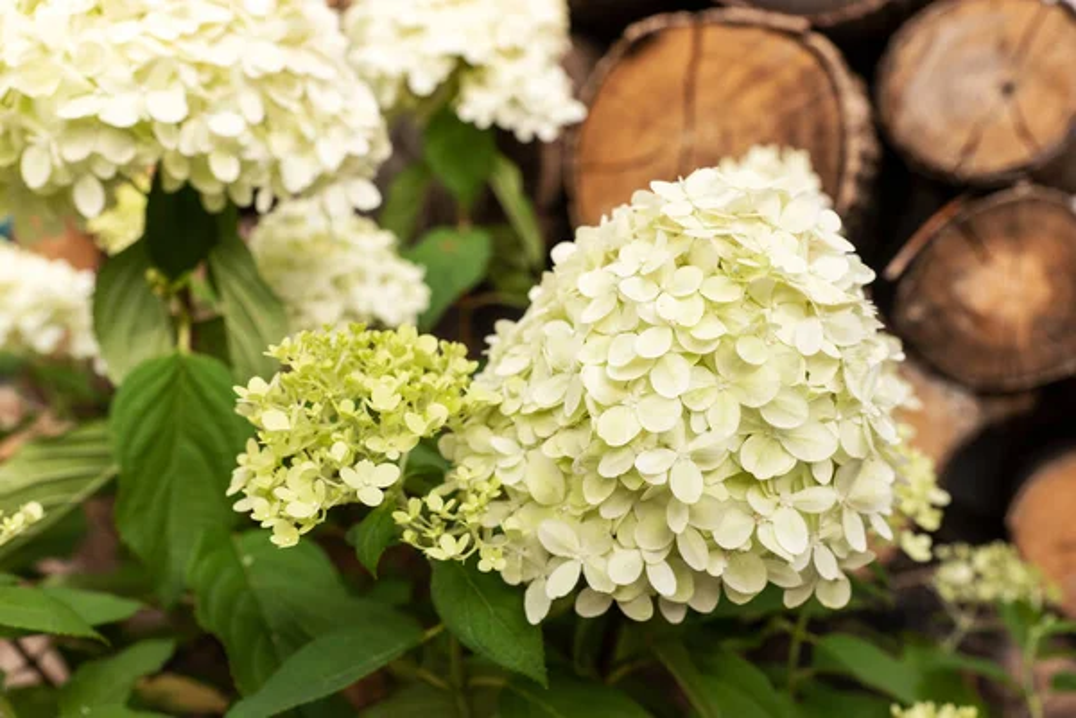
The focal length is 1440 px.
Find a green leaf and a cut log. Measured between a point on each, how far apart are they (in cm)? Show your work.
Green leaf: at (174, 460), depth ~ 63.6 cm
Cut log: at (718, 108), depth ~ 89.3 cm
Gap across the image ~ 33.8 cm
Depth gap = 89.3 - 63.6 = 25.7 cm
Total distance = sqrt(gap across the image**2 + depth gap**2) = sqrt(33.8**2 + 25.7**2) = 42.5 cm
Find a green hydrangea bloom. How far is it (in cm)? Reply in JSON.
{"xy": [343, 420], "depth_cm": 51.6}
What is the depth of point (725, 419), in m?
0.513
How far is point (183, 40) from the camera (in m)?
0.602
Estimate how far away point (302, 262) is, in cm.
74.6
